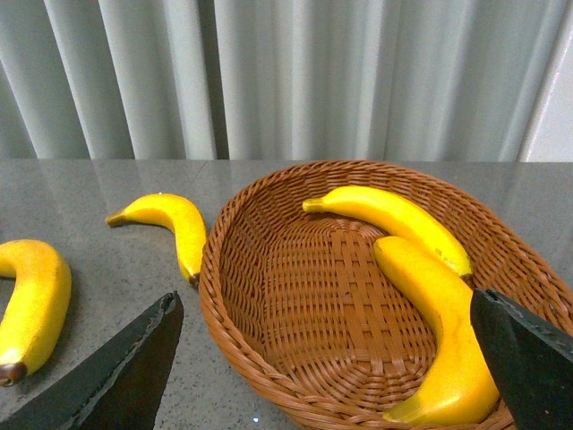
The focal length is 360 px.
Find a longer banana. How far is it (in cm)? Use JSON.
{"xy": [380, 208], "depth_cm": 38.6}
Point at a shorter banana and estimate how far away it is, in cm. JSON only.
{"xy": [170, 210], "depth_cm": 40.5}
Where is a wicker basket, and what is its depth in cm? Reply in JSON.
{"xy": [303, 313], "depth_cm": 29.5}
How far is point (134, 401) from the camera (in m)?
0.075
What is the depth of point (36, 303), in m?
0.275
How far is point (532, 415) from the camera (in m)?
0.080
